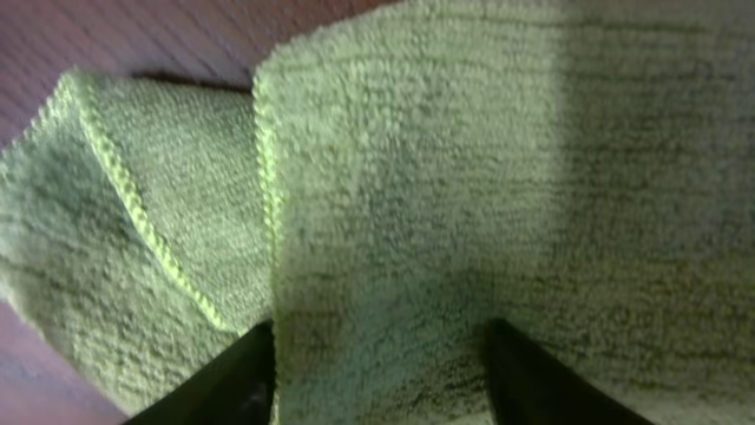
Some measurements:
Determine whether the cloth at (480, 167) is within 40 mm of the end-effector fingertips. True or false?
False.
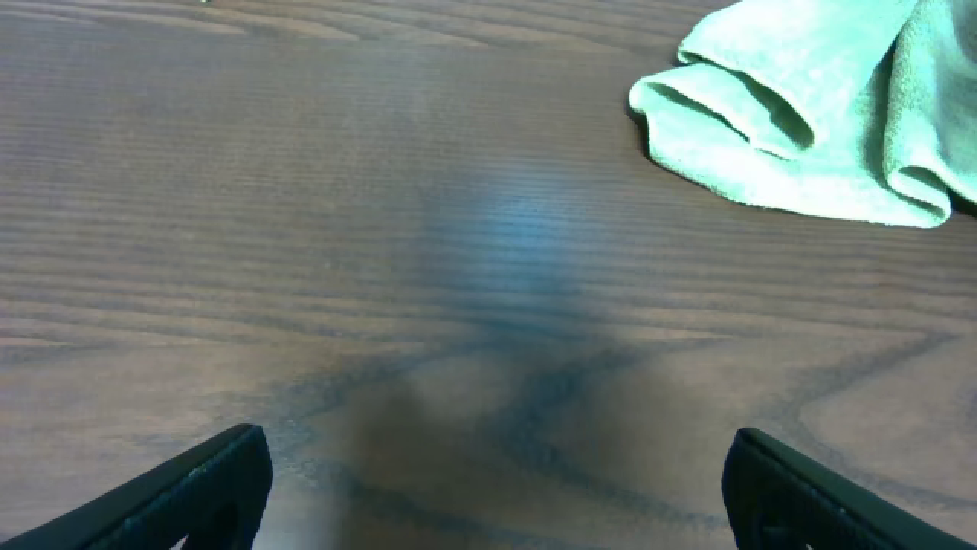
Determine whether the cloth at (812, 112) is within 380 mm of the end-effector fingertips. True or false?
True.
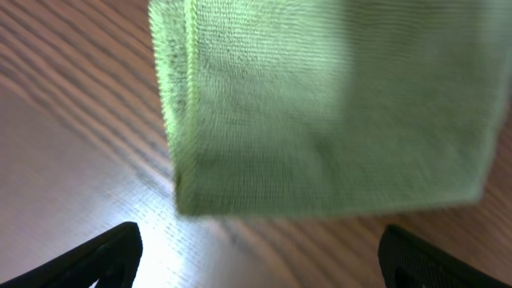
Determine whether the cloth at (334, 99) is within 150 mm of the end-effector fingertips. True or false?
True.
